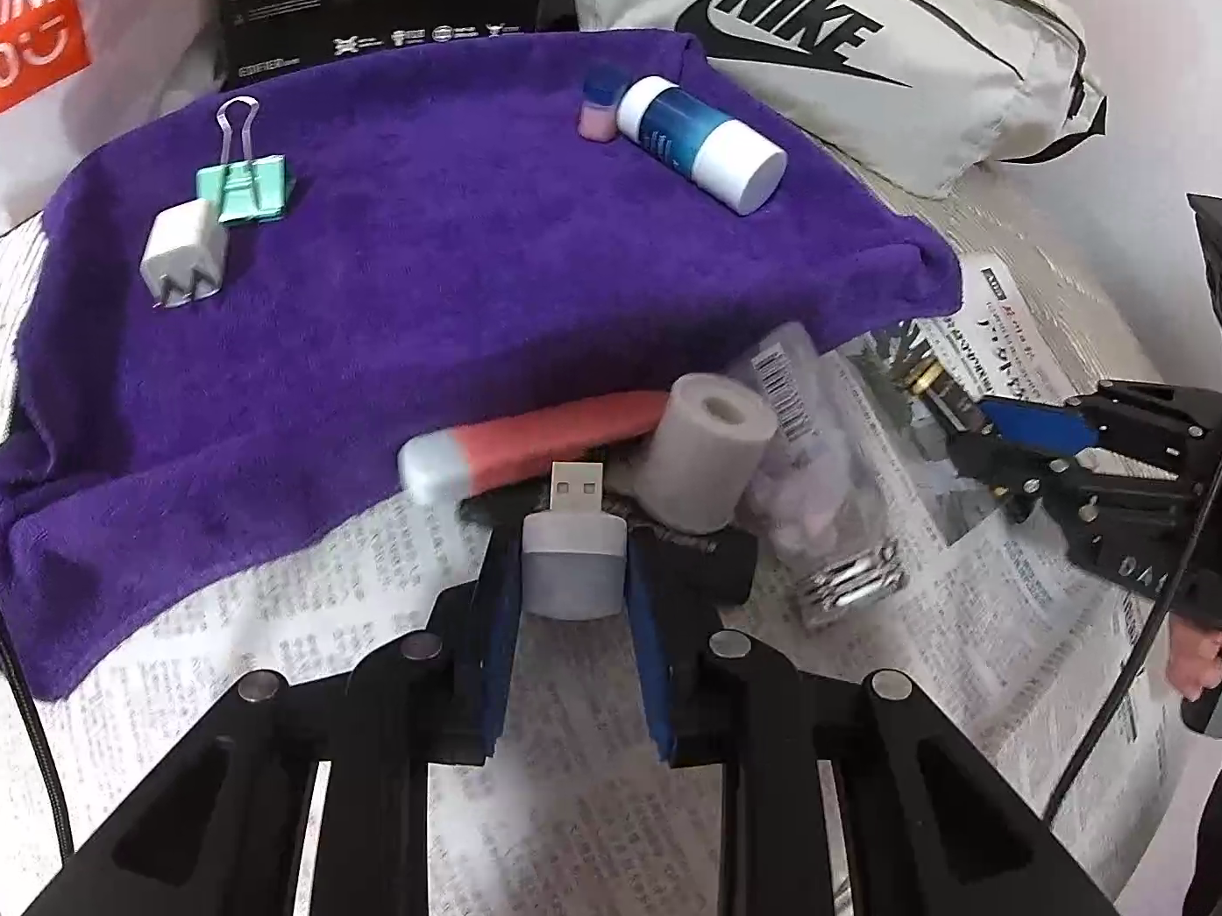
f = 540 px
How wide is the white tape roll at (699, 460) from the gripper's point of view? Approx. 1.0 inches.
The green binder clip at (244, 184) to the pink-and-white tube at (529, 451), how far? Approx. 6.5 inches.
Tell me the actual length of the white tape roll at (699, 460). Approx. 1.6 inches.
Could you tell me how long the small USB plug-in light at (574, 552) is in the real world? Approx. 1.4 inches.
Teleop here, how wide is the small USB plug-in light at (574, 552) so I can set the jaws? Approx. 0.9 inches.
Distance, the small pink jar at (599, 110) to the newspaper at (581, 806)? Approx. 10.2 inches.
